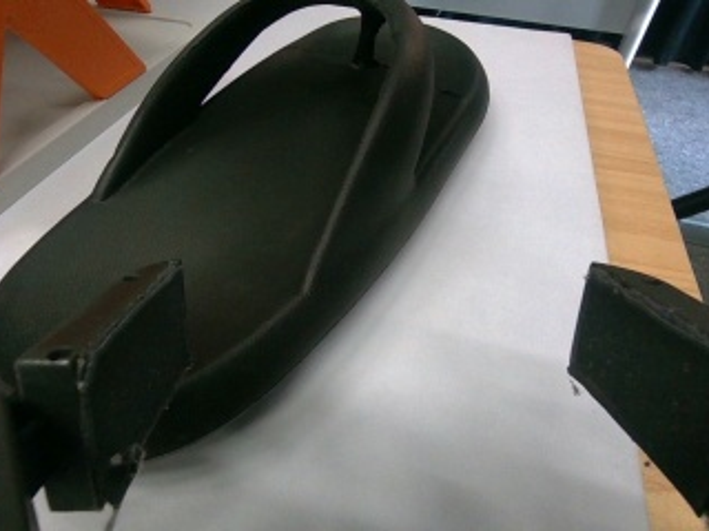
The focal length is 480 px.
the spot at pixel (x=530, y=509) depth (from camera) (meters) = 0.12
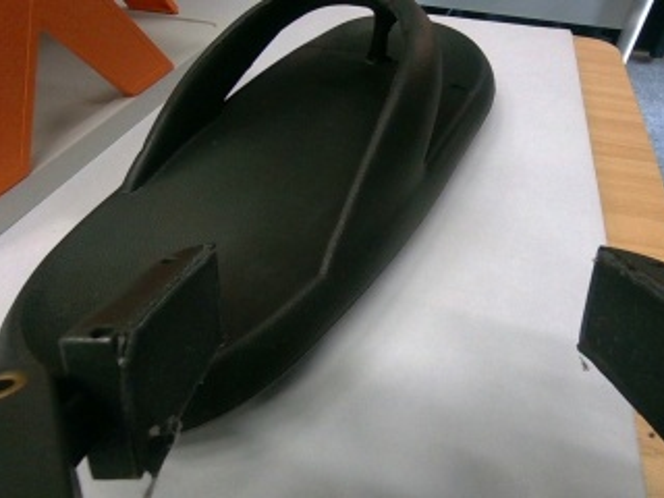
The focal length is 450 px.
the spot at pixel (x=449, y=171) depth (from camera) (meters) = 0.18
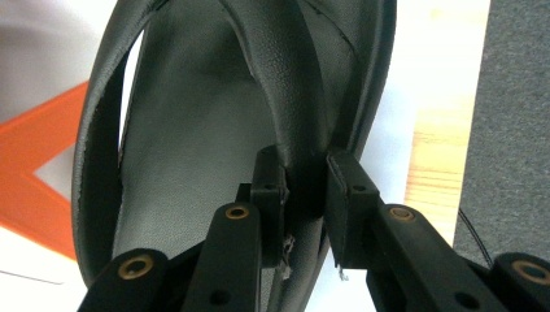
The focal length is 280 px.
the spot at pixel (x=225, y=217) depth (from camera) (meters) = 0.07
